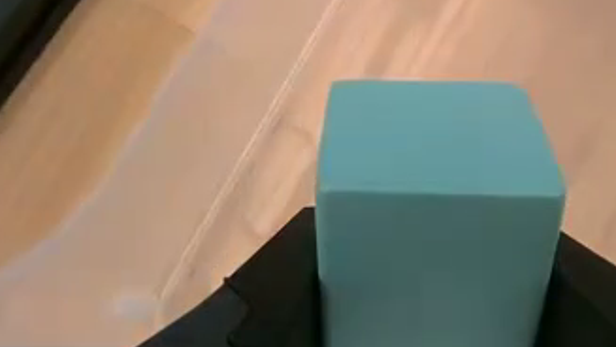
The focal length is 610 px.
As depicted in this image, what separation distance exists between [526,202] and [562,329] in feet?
0.063

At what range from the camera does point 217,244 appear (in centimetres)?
16.8

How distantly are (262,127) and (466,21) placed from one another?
0.067m

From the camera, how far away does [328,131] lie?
0.269 ft

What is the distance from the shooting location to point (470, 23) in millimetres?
173

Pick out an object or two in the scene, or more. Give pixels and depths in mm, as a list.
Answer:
- teal block (439, 240): 74 mm

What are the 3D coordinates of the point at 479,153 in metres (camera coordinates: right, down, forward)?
(0.022, -0.003, 0.076)

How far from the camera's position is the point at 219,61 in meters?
0.175

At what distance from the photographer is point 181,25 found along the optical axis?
0.577 feet

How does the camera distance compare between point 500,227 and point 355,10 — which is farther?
point 355,10

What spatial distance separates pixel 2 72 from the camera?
16.8cm

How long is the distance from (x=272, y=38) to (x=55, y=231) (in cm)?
7.8

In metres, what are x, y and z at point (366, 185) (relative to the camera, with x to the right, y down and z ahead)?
(0.007, 0.001, 0.072)

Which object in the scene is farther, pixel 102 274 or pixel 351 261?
pixel 102 274

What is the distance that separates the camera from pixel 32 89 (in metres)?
0.175

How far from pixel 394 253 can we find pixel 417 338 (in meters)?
0.015

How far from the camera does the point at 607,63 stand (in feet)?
0.556
